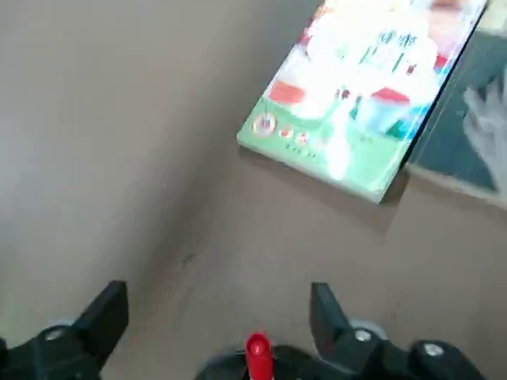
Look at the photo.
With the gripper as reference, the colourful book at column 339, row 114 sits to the right.
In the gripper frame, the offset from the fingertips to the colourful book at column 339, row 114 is 4.3 inches right, 3.8 inches up and 7.8 inches forward.
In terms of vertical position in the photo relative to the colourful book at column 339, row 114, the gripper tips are further down.
